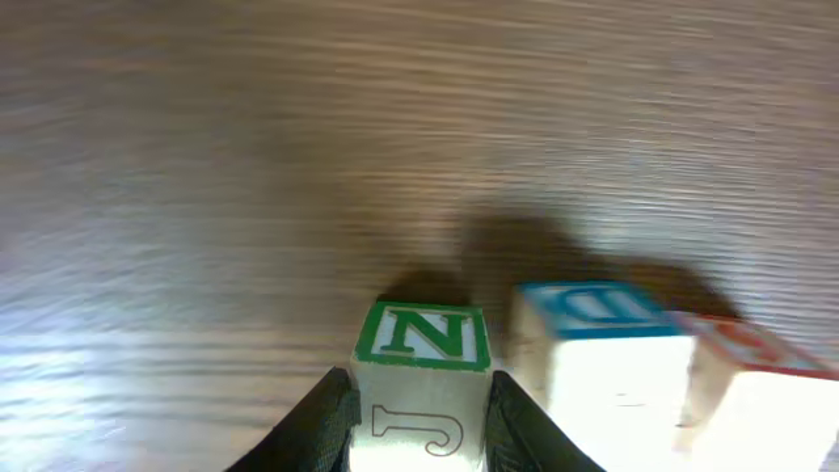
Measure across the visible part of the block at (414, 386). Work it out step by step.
Actual size ≈ 2.6 cm
Endpoints: (356, 386), (487, 388)
Apparent size = √((487 − 356)² + (388 − 386)²) = 131 px
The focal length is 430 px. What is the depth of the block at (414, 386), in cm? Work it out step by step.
Distance from the camera = focal length × actual size ÷ apparent size = 430 × 2.6 ÷ 131 = 8.5 cm
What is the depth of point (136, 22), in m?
0.092
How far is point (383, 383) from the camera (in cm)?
8.3
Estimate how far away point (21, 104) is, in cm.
9.5
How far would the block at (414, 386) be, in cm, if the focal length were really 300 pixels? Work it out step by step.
Distance from the camera = focal length × actual size ÷ apparent size = 300 × 2.6 ÷ 131 = 6.0 cm
